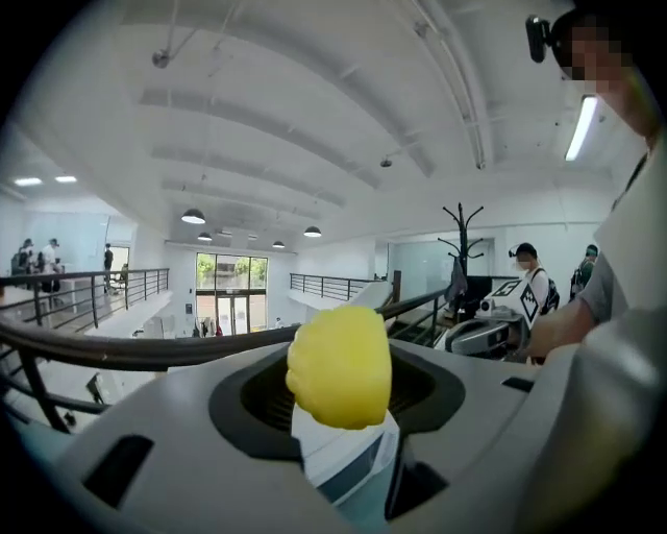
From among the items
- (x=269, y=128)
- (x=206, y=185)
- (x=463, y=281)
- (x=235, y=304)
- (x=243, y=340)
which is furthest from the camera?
(x=235, y=304)

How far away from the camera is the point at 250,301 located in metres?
6.801

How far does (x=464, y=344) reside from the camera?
16.7cm

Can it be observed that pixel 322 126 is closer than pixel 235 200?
Yes

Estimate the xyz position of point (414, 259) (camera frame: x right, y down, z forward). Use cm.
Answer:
(263.1, -20.4, 485.6)

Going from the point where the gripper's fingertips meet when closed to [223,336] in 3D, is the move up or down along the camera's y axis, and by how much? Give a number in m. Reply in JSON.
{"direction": "down", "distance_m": 0.165}

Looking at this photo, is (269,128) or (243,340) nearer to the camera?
(243,340)

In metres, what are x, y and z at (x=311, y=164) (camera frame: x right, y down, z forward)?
(-0.551, -2.391, 3.320)

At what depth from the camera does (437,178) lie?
315.0 cm

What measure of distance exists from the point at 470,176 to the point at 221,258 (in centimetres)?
912.7

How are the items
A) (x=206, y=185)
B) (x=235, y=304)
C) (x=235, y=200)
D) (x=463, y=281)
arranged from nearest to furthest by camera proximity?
(x=463, y=281) → (x=206, y=185) → (x=235, y=200) → (x=235, y=304)

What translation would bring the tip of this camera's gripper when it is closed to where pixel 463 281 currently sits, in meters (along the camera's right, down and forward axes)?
(0.824, 0.048, 0.738)

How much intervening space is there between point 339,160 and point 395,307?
3.445 metres

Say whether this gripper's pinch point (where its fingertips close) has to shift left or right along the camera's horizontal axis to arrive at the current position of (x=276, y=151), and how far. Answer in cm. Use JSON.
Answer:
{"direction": "left", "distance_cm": 125.4}

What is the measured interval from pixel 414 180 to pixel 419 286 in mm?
3168

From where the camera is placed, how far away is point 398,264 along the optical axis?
5.217 metres

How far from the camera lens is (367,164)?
10.716ft

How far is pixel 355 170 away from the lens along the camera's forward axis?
3.374 m

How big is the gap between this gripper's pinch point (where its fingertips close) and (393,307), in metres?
0.975

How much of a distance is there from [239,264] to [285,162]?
5263mm

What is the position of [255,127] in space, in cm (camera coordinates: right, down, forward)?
(-133.6, -234.5, 199.6)

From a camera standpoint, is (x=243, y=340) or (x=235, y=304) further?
(x=235, y=304)

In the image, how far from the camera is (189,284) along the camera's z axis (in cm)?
535.4

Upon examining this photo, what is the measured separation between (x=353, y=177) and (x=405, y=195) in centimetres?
147.6

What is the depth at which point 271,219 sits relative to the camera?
5.883m

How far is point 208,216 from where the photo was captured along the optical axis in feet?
16.415

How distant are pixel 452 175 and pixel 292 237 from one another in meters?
6.322
